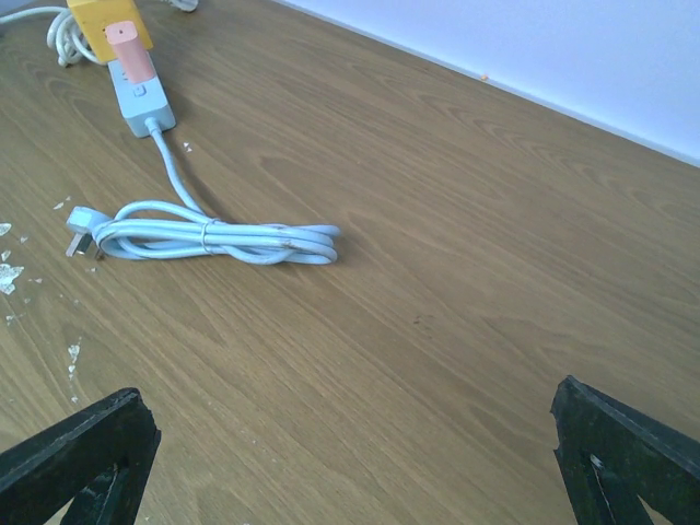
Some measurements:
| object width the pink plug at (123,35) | 1.1 inches |
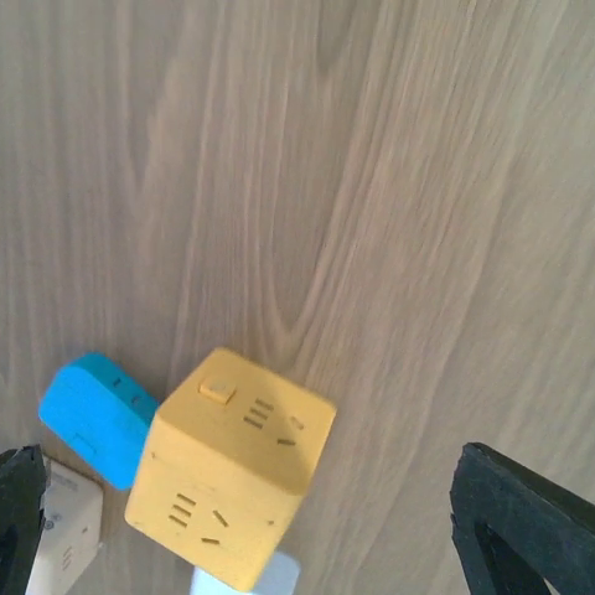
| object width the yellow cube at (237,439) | 2.2 inches |
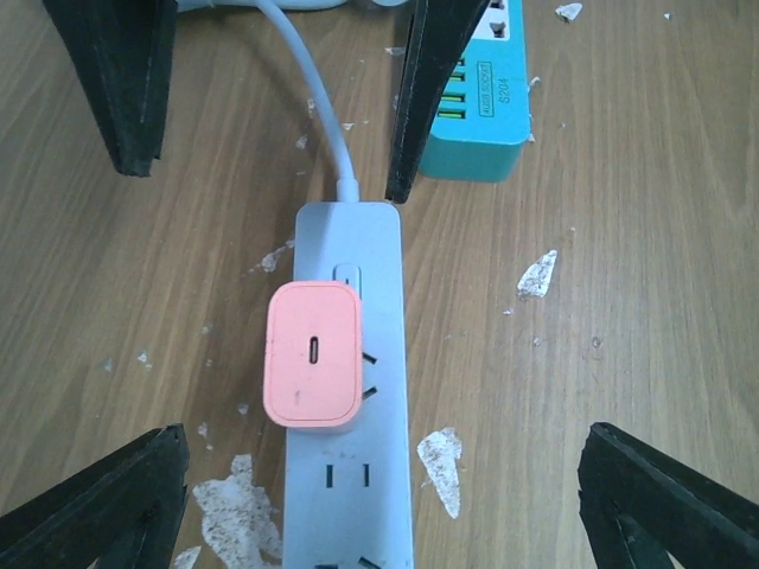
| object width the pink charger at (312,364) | 1.1 inches |
